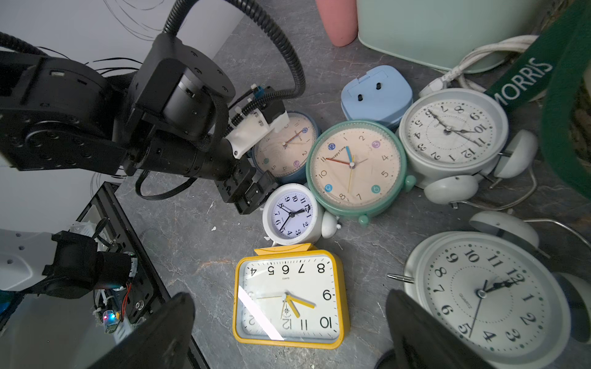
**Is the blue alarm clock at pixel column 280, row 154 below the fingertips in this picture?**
no

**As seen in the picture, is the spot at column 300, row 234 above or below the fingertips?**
above

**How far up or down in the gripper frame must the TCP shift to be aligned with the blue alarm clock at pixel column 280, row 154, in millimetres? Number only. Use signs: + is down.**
28

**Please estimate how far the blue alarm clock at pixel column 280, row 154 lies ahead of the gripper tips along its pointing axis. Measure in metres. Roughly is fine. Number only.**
0.27

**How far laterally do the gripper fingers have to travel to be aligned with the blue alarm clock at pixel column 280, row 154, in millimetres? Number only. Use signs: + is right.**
-19

